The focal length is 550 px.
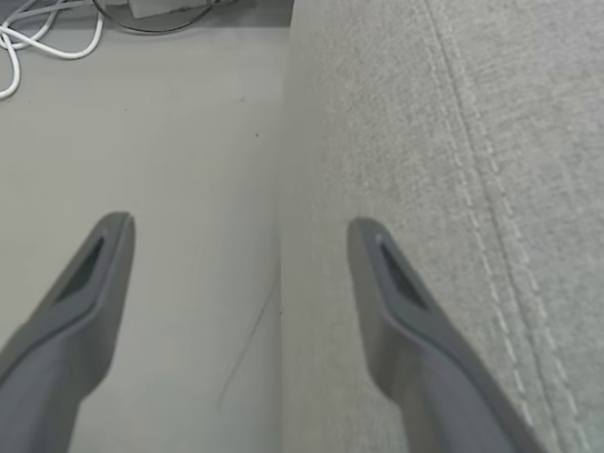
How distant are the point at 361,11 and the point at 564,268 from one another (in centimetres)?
14.2

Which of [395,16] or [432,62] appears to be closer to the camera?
[432,62]

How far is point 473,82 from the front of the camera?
0.162 meters

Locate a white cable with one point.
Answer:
(16, 42)

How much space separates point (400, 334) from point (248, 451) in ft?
1.240

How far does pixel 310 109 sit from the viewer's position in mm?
251

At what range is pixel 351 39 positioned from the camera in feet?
0.724

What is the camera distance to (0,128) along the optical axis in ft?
1.929

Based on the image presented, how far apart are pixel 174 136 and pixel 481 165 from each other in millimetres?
502

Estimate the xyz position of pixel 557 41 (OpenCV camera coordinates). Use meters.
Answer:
(0.072, -0.052, 0.158)

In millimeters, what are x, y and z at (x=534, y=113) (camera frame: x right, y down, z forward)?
(60, -30, 146)

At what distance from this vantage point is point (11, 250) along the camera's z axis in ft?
1.638

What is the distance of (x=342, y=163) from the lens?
19.9cm

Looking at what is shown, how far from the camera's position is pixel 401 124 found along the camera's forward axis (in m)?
0.172

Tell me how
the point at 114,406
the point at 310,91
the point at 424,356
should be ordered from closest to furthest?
1. the point at 424,356
2. the point at 310,91
3. the point at 114,406

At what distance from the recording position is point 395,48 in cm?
19.2

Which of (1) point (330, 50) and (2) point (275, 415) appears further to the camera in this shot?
(2) point (275, 415)

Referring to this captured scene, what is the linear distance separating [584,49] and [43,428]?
159 mm
